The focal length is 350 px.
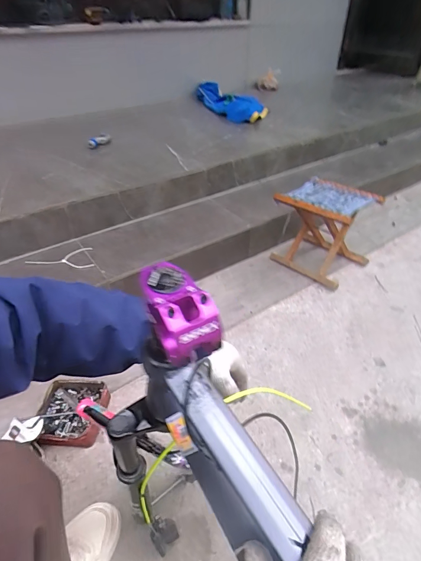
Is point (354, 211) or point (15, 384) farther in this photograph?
point (354, 211)

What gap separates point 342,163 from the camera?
1.747 m

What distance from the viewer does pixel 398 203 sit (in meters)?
1.816

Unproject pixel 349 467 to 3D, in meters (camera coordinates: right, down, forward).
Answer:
(0.324, 0.436, 0.819)

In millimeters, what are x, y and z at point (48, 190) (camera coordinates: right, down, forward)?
(-591, -330, 1286)

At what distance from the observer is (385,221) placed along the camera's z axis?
5.334 feet

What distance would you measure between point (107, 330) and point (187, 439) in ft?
0.514

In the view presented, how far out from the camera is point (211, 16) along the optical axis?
2012 mm

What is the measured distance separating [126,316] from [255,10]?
7.489 ft

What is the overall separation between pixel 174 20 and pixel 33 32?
0.774 metres

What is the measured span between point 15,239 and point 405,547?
1353 mm

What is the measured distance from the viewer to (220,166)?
57.76 inches

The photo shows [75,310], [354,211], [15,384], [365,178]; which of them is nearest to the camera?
[15,384]

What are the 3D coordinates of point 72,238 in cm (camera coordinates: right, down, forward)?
(-49.8, -15.0, 126.9)

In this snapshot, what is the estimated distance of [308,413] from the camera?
0.910 metres

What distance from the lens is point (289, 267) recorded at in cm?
135.9

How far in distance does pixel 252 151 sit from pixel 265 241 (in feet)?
1.424

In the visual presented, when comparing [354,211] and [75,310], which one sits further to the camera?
[354,211]

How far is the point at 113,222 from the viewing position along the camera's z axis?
1382mm

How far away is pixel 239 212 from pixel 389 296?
2.097ft

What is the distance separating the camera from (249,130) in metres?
1.887

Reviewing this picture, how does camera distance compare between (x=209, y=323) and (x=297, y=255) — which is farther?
(x=297, y=255)

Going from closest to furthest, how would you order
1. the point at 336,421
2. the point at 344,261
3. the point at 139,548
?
the point at 139,548, the point at 336,421, the point at 344,261
